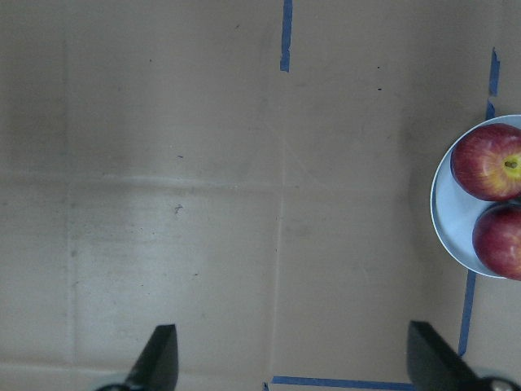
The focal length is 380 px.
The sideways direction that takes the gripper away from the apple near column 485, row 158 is left.
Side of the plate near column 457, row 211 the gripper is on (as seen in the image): left
